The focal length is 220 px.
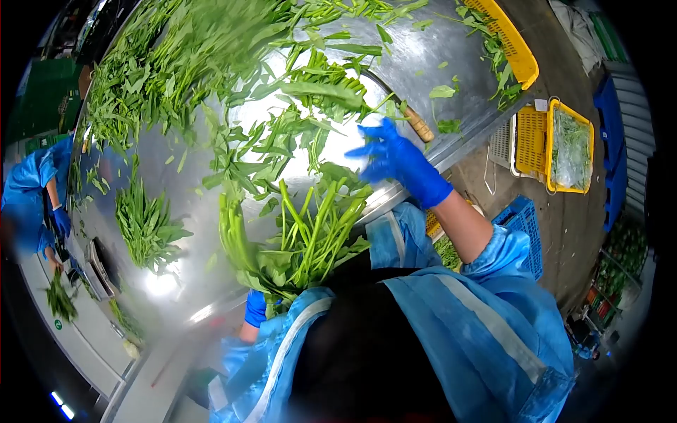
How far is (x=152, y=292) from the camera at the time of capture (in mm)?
639

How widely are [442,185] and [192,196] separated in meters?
0.562

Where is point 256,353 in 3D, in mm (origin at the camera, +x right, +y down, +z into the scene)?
(-102, 201, 236)

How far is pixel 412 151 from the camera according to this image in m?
0.270

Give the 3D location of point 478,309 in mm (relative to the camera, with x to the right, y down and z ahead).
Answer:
(143, 99, 157)

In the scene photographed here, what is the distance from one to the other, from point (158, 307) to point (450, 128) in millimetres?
1197

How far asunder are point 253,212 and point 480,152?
1.430 metres

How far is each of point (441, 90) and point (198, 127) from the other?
1.884 feet

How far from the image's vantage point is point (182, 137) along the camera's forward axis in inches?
17.13

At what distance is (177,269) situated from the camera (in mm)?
571

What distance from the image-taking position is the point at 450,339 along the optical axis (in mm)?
140

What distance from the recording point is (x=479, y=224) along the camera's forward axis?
26.1cm

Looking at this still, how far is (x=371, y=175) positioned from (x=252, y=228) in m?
0.322

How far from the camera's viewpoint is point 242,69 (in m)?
0.384

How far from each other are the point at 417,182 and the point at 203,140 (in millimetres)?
470

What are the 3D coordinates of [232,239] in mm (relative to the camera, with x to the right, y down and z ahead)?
(-112, 37, 229)

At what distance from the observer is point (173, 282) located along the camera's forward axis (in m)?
0.585

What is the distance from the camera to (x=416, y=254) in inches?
13.72
